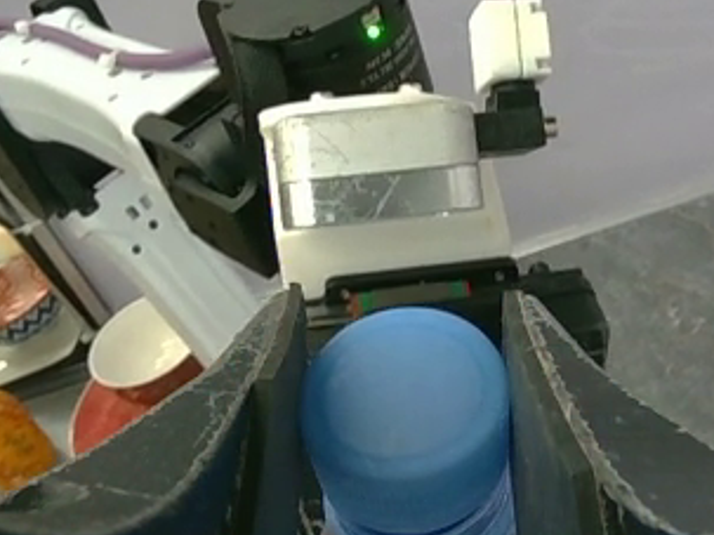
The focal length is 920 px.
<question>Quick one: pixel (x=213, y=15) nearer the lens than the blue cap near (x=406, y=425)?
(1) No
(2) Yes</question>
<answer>1</answer>
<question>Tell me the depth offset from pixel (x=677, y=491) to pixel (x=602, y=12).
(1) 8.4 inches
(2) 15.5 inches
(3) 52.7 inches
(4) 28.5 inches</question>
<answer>4</answer>
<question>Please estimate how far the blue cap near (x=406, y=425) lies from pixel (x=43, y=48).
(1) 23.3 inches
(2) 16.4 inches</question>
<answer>2</answer>
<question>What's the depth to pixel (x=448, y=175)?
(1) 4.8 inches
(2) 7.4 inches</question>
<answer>2</answer>
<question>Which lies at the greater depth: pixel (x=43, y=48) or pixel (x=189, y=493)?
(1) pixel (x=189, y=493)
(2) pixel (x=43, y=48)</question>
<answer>2</answer>
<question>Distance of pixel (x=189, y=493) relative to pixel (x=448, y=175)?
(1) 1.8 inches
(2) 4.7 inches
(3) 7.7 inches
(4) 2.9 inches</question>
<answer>2</answer>
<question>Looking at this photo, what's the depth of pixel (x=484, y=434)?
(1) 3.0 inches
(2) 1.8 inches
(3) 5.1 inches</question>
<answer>3</answer>
